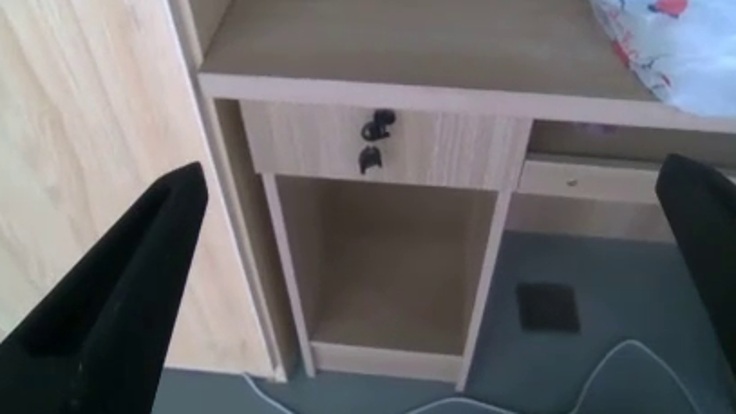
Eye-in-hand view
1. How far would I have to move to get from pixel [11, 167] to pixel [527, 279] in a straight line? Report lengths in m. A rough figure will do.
about 0.89 m
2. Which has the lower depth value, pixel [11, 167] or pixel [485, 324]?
pixel [11, 167]
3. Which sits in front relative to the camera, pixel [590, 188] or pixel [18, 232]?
pixel [590, 188]
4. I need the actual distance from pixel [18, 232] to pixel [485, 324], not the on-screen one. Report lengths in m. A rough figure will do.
about 0.78 m
